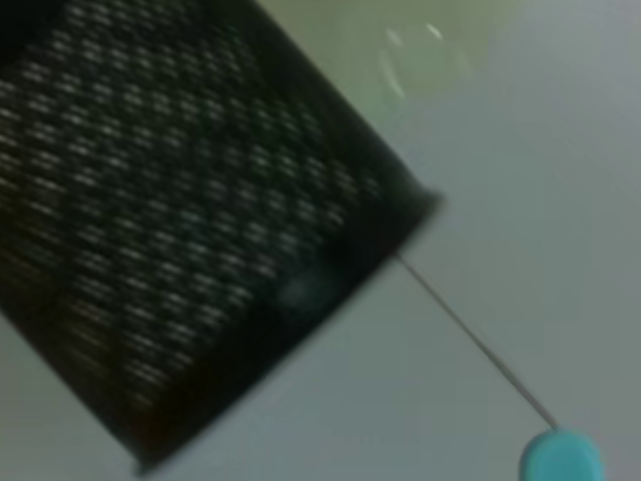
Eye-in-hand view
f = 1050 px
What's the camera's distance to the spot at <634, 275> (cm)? It's about 58.4 cm away.
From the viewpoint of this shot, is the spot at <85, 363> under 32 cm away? Yes.
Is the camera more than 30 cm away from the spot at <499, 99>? Yes.
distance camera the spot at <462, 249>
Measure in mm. The spot at <462, 249> sits about 531 mm away.
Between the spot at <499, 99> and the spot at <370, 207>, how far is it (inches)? About 17.4 in apart.
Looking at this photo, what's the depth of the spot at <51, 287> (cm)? Around 19.2 cm.
